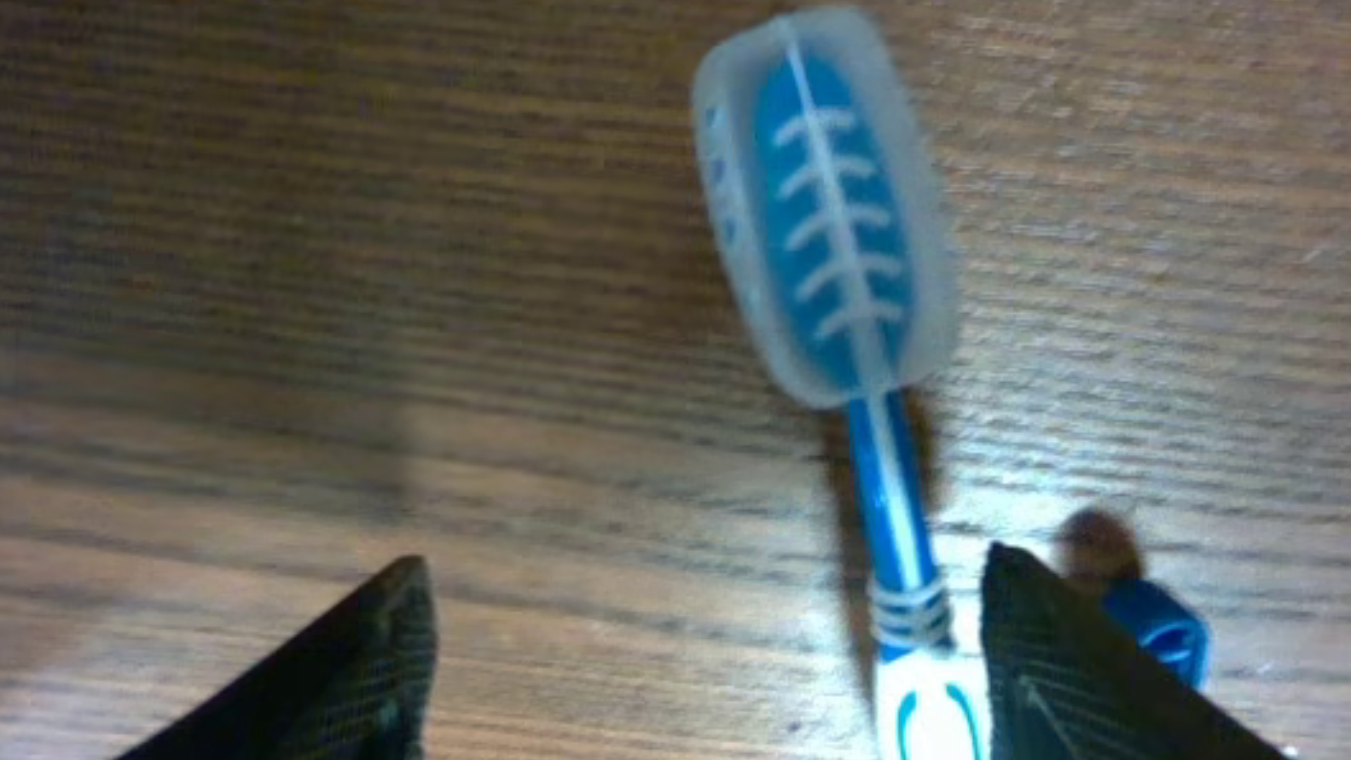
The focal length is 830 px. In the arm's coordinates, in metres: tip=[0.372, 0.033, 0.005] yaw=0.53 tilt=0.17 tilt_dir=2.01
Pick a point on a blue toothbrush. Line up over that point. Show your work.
Blue toothbrush: at (820, 175)
Spot straight below the gripper: (675, 534)
Offset right in the image ≈ 0.012 m
Offset up in the image ≈ 0.050 m
Image right, in the arm's axes = (cos(yaw), sin(yaw)) = (cos(0.53), sin(0.53)) = (0.863, 0.506)
Image up, in the arm's axes = (-sin(yaw), cos(yaw)) = (-0.506, 0.863)
Move = offset right × image right + offset up × image up = 0.012 × (0.863, 0.506) + 0.050 × (-0.506, 0.863) = (-0.015, 0.049) m
New position = tip + move = (0.372, 0.033) + (-0.015, 0.049) = (0.357, 0.082) m
Length of the move = √((-0.015)² + 0.049²) = 0.051 m
Lined up before the move (within 0.02 m)? 0.051 ≥ 0.02, so no
